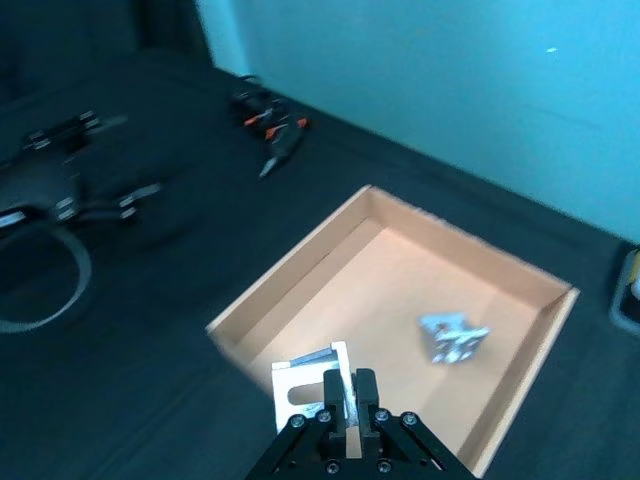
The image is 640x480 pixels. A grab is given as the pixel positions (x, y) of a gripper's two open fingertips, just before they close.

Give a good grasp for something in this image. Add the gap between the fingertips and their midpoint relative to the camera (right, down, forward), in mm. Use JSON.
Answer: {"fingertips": [[410, 351], [496, 353]], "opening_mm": 65, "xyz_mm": [102, 85, 298]}

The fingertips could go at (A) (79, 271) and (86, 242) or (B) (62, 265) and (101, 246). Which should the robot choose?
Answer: B

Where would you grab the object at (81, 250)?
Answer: [[66, 264], [98, 247]]

